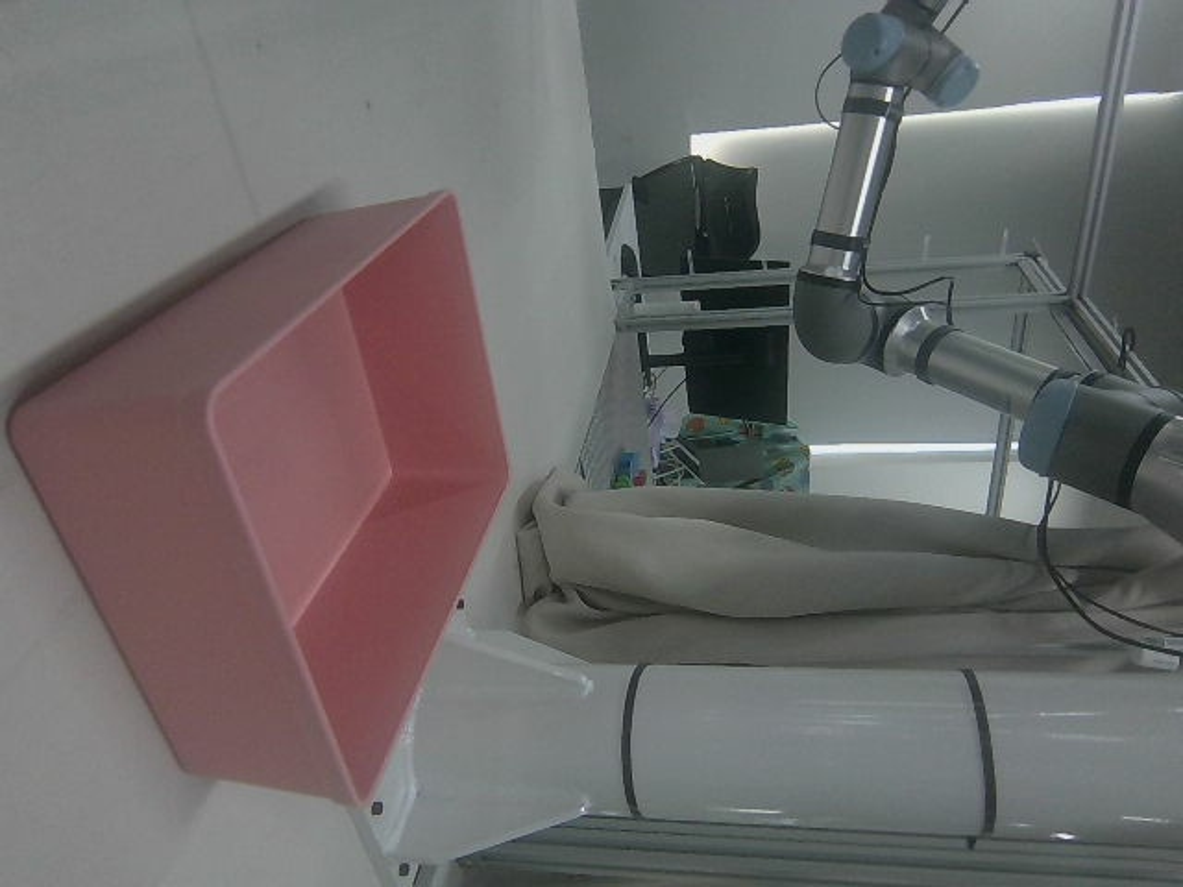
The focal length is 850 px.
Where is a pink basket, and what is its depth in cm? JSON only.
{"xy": [109, 555], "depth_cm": 36.7}
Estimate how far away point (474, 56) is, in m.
0.952
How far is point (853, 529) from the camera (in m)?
1.082
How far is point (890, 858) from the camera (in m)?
0.747
